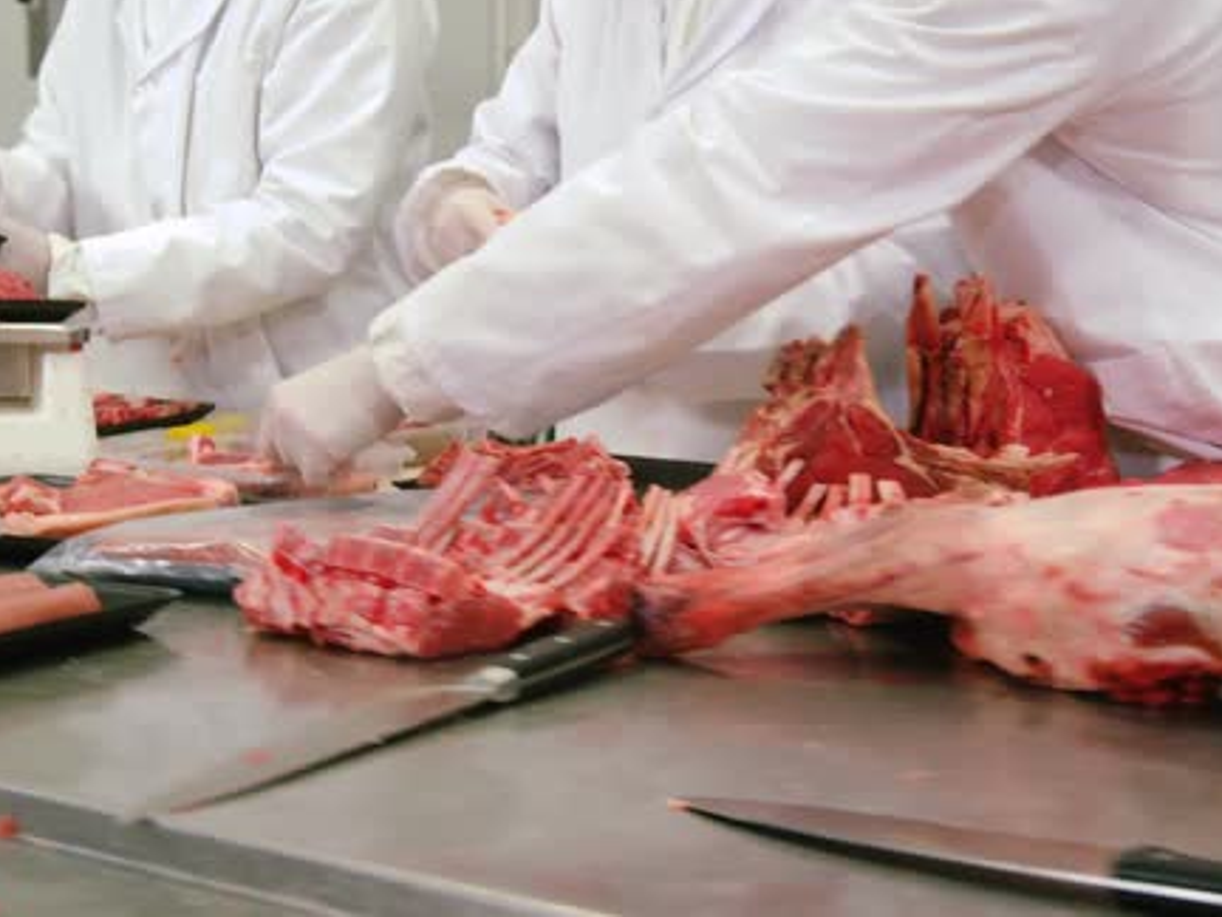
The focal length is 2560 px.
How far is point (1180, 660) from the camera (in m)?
1.273
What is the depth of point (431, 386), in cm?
179.5
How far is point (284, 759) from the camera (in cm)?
117.3
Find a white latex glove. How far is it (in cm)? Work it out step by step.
Position in the image: (326, 417)
Edge pixels: (267, 457), (380, 383)
Apparent size = sqrt((380 - 267)^2 + (457 - 383)^2) = 135 px
Real size: about 9.7 cm
Depth = focal length * real size / apparent size = 2560 * 9.7 / 135 = 183.9 cm
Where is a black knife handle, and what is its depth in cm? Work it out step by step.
Position in the image: (564, 652)
Edge pixels: (496, 697), (632, 626)
Apparent size = sqrt((632 - 496)^2 + (697 - 626)^2) = 153 px
Real size: about 8.0 cm
Depth = focal length * real size / apparent size = 2560 * 8.0 / 153 = 133.9 cm
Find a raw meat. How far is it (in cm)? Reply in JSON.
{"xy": [1161, 590], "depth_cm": 126.9}
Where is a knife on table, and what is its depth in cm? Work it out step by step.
Position in the image: (397, 717)
Edge pixels: (125, 819), (635, 626)
Apparent size = sqrt((635 - 125)^2 + (819 - 626)^2) = 545 px
Real size: about 26.5 cm
Depth = focal length * real size / apparent size = 2560 * 26.5 / 545 = 124.5 cm
